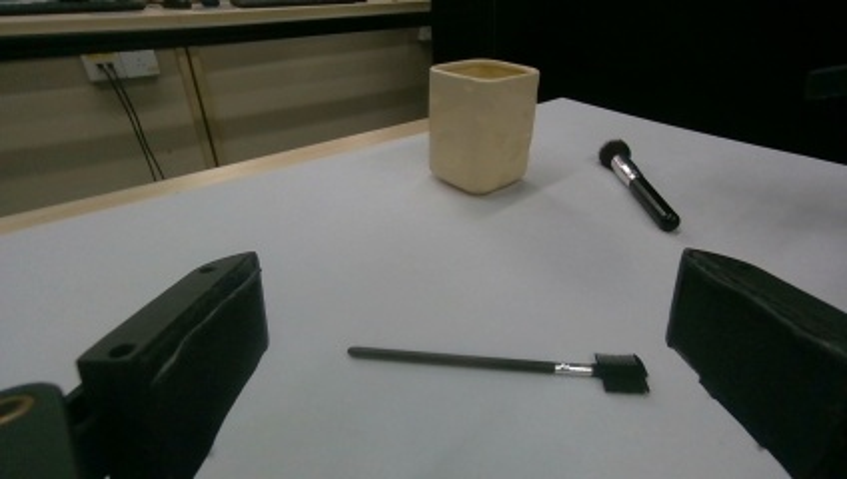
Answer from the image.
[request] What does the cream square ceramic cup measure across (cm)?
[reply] approx. 9.4 centimetres
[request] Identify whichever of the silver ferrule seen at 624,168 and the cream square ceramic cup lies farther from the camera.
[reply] the silver ferrule
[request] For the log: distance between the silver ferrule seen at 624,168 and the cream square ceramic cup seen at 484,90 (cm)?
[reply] approx. 18.0 centimetres
